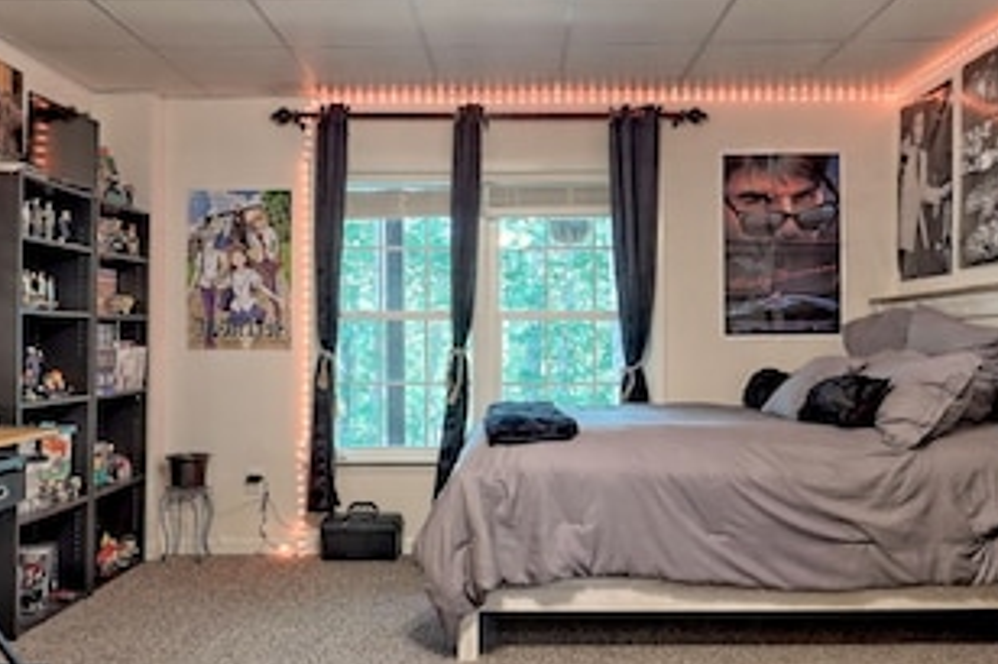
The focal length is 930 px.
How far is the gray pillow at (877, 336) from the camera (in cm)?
451.2
